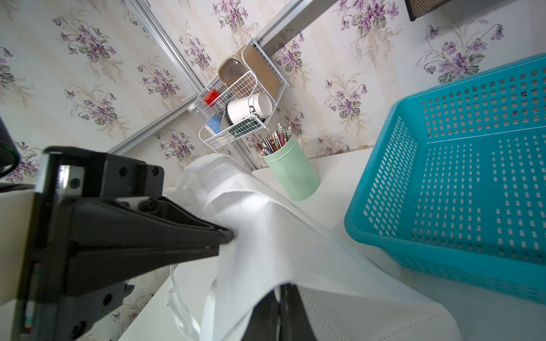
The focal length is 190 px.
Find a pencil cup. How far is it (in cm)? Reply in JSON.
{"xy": [289, 164], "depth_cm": 48.7}
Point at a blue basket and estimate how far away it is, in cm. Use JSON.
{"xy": [448, 204], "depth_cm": 30.6}
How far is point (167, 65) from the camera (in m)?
0.753
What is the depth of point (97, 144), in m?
0.594
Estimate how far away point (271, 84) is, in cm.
55.0
